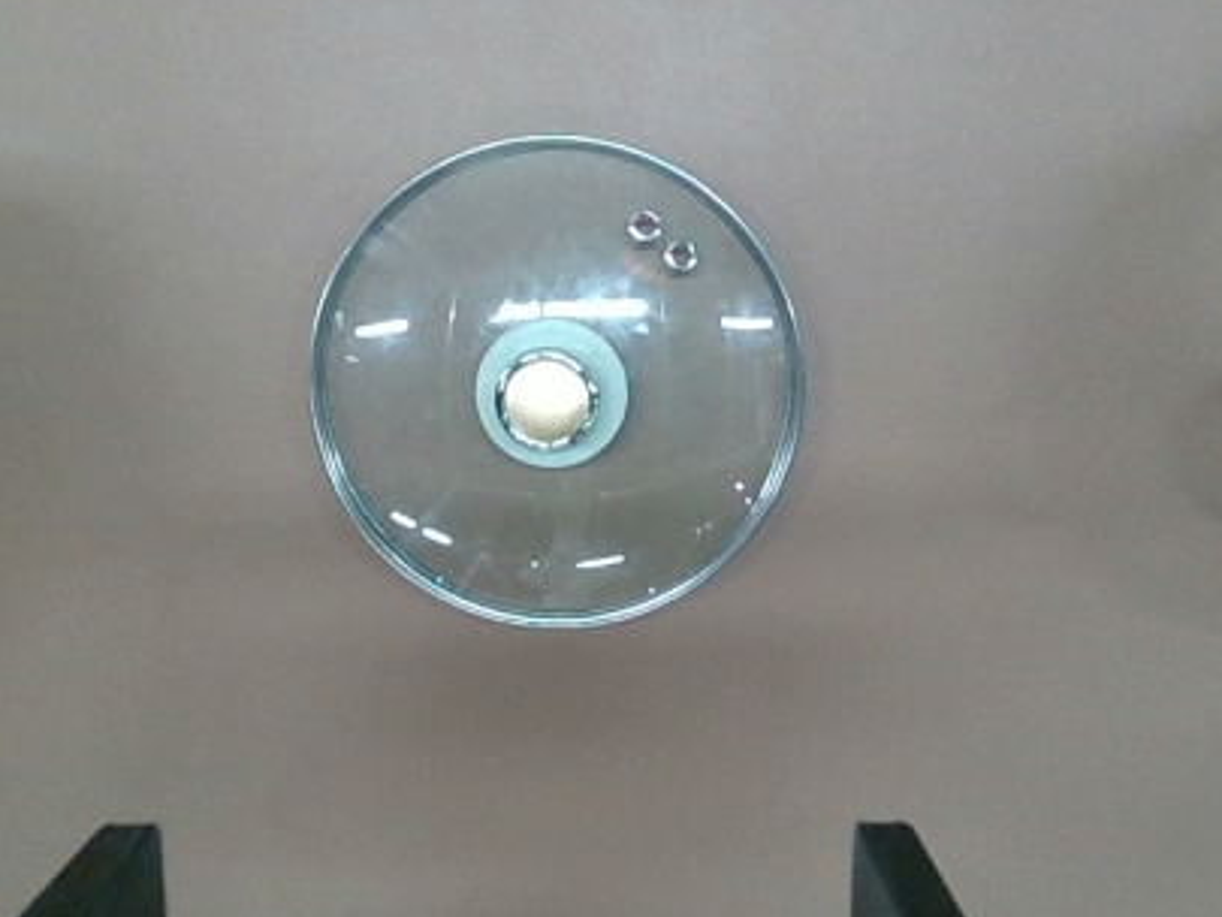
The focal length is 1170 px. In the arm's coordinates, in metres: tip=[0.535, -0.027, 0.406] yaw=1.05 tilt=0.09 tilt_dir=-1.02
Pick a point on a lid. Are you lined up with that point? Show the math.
Lid: at (559, 363)
Where the gripper would land: (600, 405)
Error right in the picture ~ -0.018 m
Error up in the picture ~ 0.021 m
Picture right, in the arm's axes = (cos(yaw), sin(yaw)) = (cos(1.05), sin(1.05)) = (0.498, 0.867)
Picture up, in the arm's axes = (-sin(yaw), cos(yaw)) = (-0.867, 0.498)
Move = error right * picture right + error up * picture up = -0.018 * (0.498, 0.867) + 0.021 * (-0.867, 0.498) = (-0.027, -0.005) m
Target = tip + move = (0.535, -0.027) + (-0.027, -0.005) = (0.508, -0.032) m
Distance to move = sqrt((-0.027)**2 + (-0.005)**2) = 0.027 m
Lined up (within 0.02 m)? 0.027 >= 0.02, so no
